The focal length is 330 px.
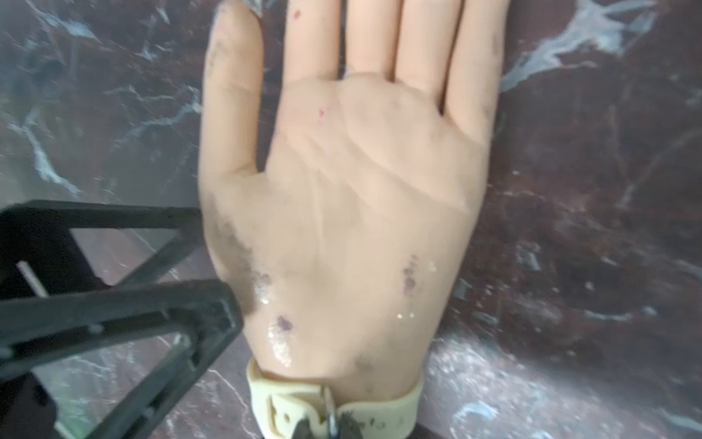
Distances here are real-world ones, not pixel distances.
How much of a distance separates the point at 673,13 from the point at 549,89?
2.8 centimetres

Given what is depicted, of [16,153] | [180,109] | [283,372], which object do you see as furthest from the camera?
[16,153]

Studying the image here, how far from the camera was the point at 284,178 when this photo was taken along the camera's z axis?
0.10 m

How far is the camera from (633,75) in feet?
0.32

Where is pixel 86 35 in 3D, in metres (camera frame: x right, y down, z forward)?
(-0.166, -0.107, 0.203)

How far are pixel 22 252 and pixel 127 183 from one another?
0.08m

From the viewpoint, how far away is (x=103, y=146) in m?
0.21

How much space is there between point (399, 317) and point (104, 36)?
0.23m

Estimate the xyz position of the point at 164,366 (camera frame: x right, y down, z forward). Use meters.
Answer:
(-0.050, 0.036, 0.083)

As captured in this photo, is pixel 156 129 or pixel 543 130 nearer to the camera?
pixel 543 130

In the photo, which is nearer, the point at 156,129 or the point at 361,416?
the point at 361,416

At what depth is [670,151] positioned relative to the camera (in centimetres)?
9.5

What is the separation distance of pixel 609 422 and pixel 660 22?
105 millimetres

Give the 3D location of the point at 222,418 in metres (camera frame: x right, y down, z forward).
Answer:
(-0.080, 0.114, 0.192)

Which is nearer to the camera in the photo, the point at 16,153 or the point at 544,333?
the point at 544,333

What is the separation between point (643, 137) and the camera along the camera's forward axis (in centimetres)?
9.7

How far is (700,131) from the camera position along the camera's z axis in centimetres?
9.2

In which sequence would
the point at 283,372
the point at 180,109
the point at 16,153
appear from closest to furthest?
the point at 283,372, the point at 180,109, the point at 16,153

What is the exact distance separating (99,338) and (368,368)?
0.07 metres

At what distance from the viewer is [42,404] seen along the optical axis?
107 millimetres

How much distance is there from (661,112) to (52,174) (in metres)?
0.35

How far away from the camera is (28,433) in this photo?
0.314 feet

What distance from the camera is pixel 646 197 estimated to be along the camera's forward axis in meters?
0.10
